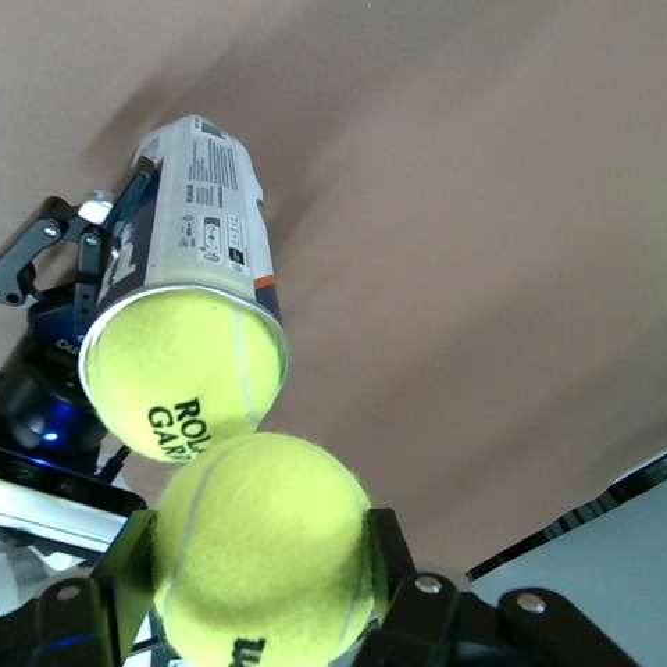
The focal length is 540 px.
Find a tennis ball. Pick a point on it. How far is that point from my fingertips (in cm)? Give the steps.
Where the fingertips would meet: pixel (262, 531), depth: about 16.4 cm
Tennis ball: pixel (261, 570), depth: about 12.6 cm
Forward = object depth - fingertip depth = 12.6 - 16.4 = -3.8 cm
Right of the fingertips: about 0.2 cm
Down from the fingertips: about -0.4 cm
Distance = sqrt(forward^2 + right^2 + down^2) = sqrt((-3.8)^2 + 0.2^2 + (-0.4)^2) = 3.8 cm
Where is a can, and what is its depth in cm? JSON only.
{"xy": [188, 228], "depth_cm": 21.0}
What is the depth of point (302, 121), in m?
0.35
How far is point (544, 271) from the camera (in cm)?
46.6
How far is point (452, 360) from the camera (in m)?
0.52
